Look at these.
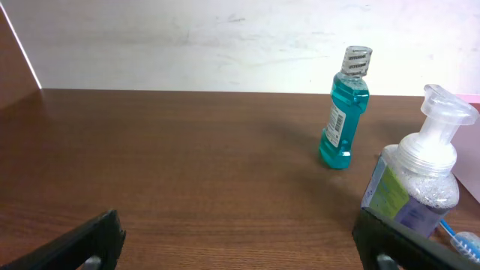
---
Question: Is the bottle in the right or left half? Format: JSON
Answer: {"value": "right"}

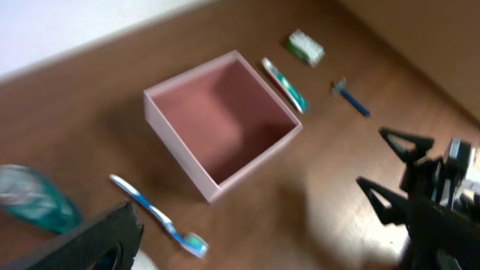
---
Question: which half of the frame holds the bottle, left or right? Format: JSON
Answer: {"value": "left"}

